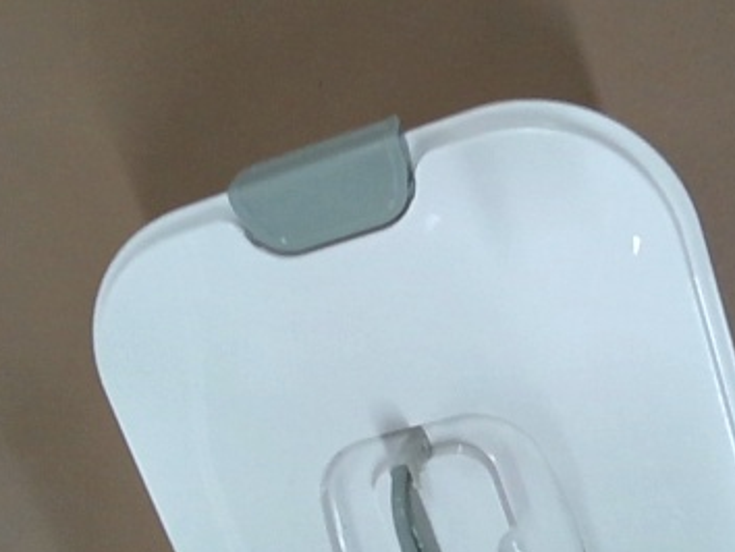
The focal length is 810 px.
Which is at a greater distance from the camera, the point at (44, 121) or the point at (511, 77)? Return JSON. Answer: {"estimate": "point at (44, 121)"}
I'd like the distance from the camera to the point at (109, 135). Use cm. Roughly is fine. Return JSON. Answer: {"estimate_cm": 47}
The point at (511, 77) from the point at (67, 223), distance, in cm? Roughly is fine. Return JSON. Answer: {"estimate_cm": 27}
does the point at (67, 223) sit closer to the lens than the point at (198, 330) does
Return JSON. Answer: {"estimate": false}
